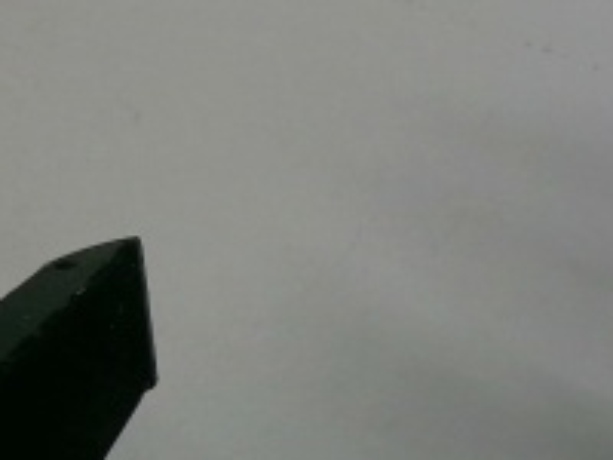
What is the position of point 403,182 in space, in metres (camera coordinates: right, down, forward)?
(0.024, -0.012, 0.160)

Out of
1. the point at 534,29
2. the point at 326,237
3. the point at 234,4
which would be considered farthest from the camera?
the point at 234,4

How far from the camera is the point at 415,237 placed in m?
0.151

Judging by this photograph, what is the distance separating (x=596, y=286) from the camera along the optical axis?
13.5 cm

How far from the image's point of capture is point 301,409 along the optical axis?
133 millimetres

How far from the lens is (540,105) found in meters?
0.166

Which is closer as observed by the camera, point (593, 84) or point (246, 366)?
point (246, 366)

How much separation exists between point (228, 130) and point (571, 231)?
3.64 inches

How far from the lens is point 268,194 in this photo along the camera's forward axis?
16.6 centimetres

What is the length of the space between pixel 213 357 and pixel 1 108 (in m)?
0.109

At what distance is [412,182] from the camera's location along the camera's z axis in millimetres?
160

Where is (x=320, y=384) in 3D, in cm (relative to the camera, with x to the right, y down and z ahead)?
(0.3, 3.1, 13.6)

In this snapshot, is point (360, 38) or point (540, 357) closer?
point (540, 357)

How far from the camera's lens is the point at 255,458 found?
0.426 ft

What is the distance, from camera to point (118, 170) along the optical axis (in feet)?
0.592

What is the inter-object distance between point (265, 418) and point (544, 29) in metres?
0.130

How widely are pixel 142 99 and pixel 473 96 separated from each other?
93 mm

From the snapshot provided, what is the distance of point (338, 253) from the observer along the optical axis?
0.153m

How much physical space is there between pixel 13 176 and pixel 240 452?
102 millimetres

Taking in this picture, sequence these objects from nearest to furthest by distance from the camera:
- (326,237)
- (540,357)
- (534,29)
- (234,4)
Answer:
1. (540,357)
2. (326,237)
3. (534,29)
4. (234,4)

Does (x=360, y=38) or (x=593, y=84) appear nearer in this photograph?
(x=593, y=84)

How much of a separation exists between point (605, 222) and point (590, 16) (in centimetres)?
7.2

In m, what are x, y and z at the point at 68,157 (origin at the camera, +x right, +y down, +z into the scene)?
(-0.062, -0.019, 0.186)
